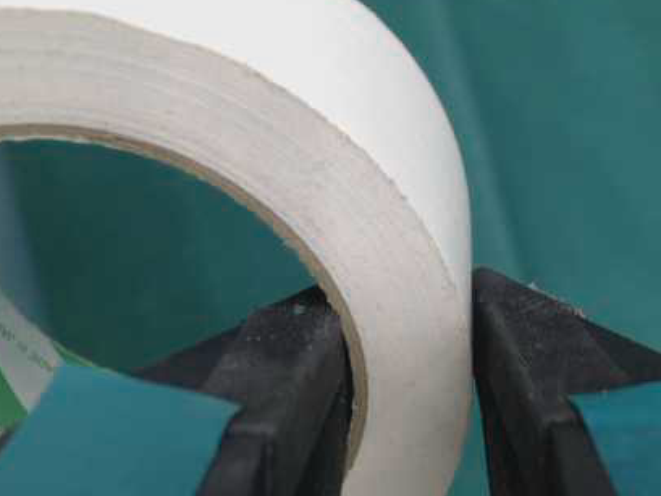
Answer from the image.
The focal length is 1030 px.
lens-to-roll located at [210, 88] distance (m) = 0.12
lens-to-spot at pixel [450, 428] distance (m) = 0.14
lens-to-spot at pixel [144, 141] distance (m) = 0.12
